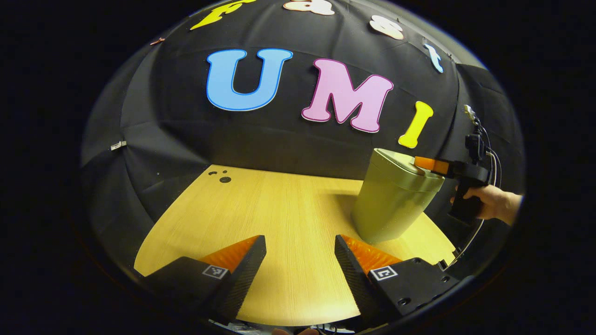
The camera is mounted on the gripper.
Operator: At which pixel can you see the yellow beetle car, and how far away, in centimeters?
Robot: This photo doesn't show any yellow beetle car.
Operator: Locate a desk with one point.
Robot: (279,218)
